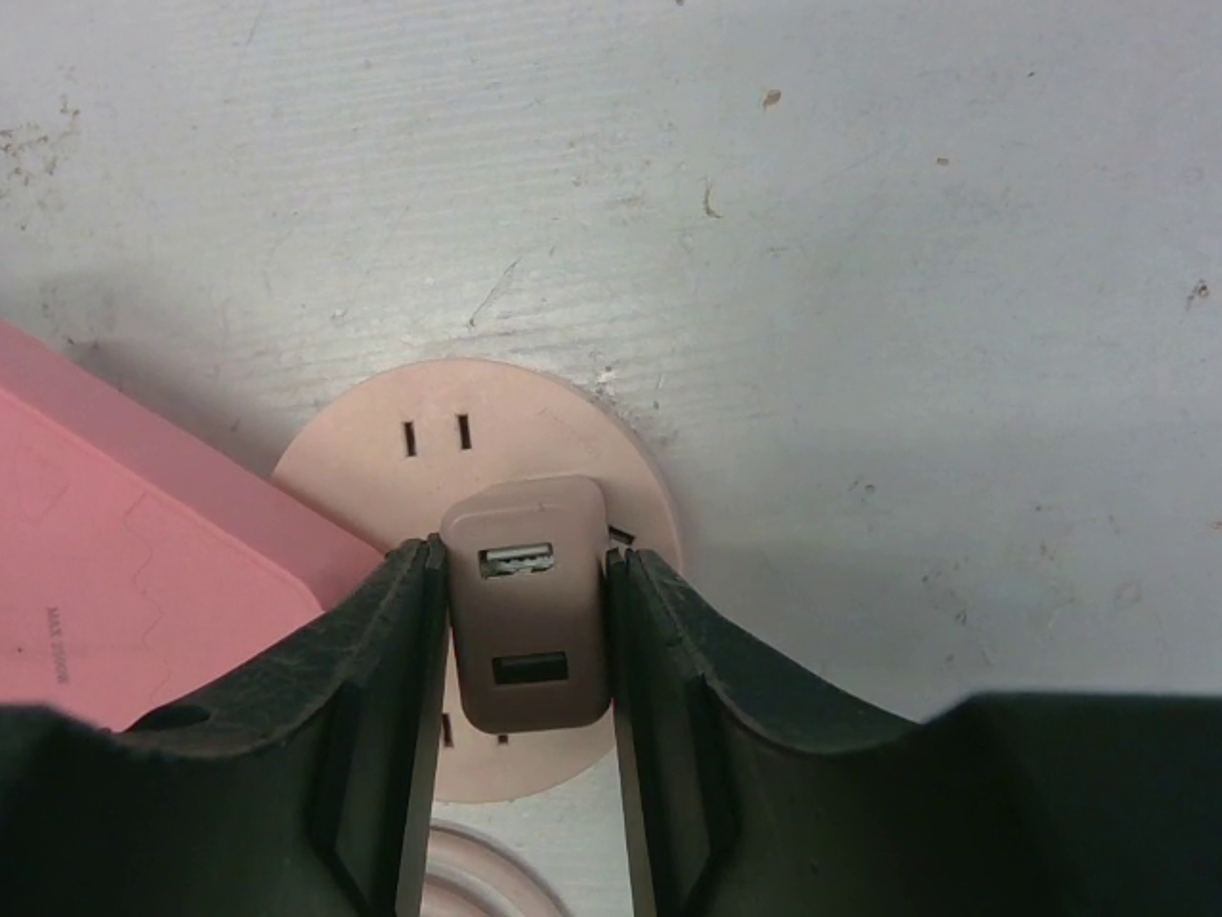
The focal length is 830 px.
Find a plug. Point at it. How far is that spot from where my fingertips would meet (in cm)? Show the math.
Where the fingertips would meet: pixel (526, 559), depth ≈ 14.9 cm
Plug: pixel (524, 640), depth ≈ 13.5 cm
Forward = object depth - fingertip depth = 13.5 - 14.9 = -1.4 cm
Right of the fingertips ≈ 0.0 cm
Down from the fingertips ≈ 1.2 cm
Total distance = sqrt(forward^2 + right^2 + down^2) = sqrt((-1.4)^2 + 0.0^2 + 1.2^2) = 1.8 cm
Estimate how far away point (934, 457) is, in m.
0.195
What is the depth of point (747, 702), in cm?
7.6
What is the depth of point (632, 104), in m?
0.205
